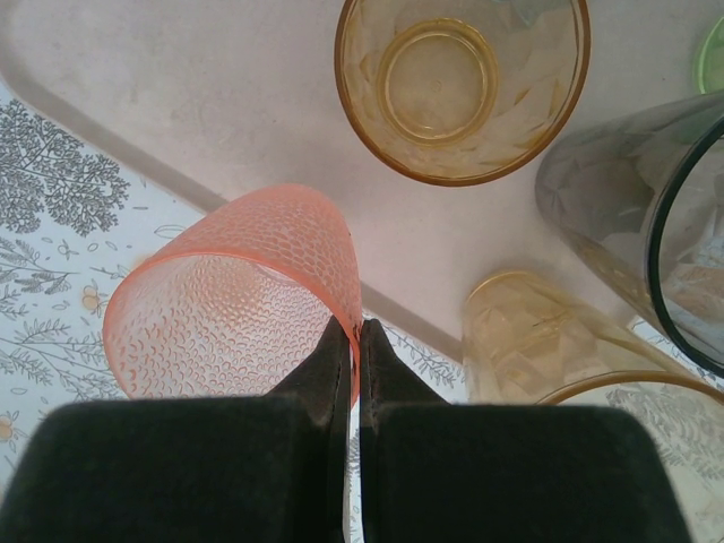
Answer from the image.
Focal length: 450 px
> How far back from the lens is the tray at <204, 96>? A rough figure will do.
The range from the camera to the tray at <204, 96> is 241 mm.
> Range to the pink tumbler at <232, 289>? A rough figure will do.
The camera is separated from the pink tumbler at <232, 289> by 184 mm.
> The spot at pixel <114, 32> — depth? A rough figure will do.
The spot at pixel <114, 32> sits 234 mm from the camera.
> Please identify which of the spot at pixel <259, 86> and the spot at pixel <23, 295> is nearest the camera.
For the spot at pixel <259, 86> versus the spot at pixel <23, 295>, closer to the camera is the spot at pixel <259, 86>.
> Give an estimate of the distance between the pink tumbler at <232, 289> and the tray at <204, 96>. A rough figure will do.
The tray at <204, 96> lies at a distance from the pink tumbler at <232, 289> of about 121 mm.
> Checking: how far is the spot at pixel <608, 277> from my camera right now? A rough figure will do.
The distance from the camera to the spot at pixel <608, 277> is 155 mm.
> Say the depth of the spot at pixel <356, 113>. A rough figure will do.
The spot at pixel <356, 113> lies at roughly 154 mm from the camera.
